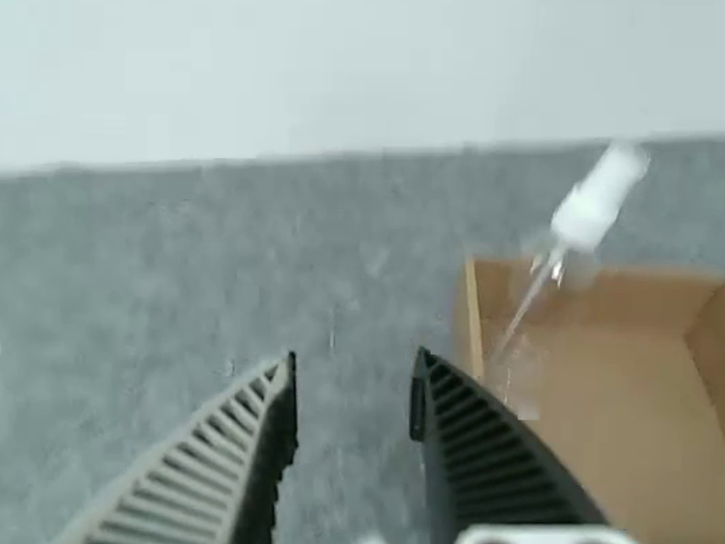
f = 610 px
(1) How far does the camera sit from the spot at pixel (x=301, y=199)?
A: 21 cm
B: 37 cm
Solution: B
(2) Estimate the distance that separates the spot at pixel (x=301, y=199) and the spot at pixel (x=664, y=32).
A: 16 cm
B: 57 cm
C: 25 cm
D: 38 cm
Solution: C
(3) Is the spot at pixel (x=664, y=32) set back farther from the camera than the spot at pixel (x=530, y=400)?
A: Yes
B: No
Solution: A
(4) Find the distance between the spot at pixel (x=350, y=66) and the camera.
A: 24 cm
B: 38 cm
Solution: B
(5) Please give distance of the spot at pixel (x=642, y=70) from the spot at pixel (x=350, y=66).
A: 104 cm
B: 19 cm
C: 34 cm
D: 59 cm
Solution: B
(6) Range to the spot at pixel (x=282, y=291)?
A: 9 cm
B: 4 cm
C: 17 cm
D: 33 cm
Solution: D
